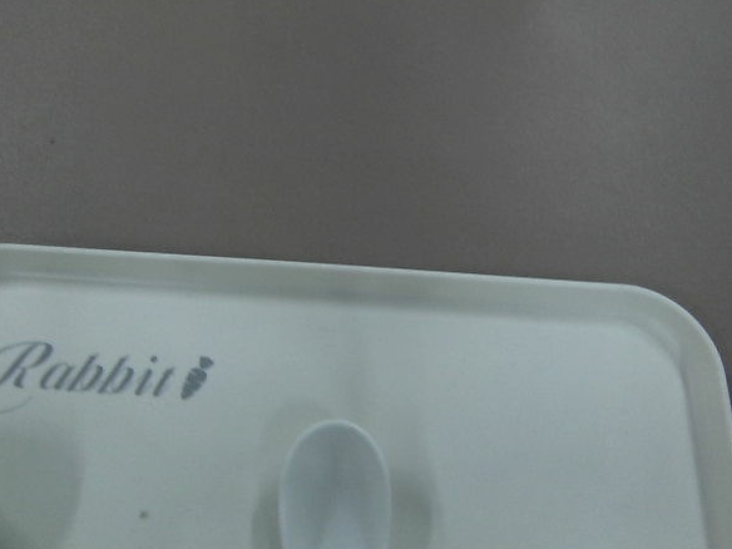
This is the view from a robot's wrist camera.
The surface at (x=44, y=125) appears at a camera distance of 26.5 cm.
The distance from the camera to the surface at (x=202, y=374) is 22.0 cm.
The estimated distance from the surface at (x=148, y=255) to the surface at (x=202, y=374) is 5.1 cm.
Seen from the camera, the surface at (x=148, y=255) lies at a depth of 22.8 cm.
In this image, the depth of the surface at (x=713, y=500) is roughly 20.3 cm.
Seen from the camera, the surface at (x=20, y=461) lies at a depth of 20.7 cm.
The distance between the lens and the surface at (x=459, y=327) is 22.9 cm.
The z-distance from the camera to the surface at (x=455, y=122) is 27.0 cm.
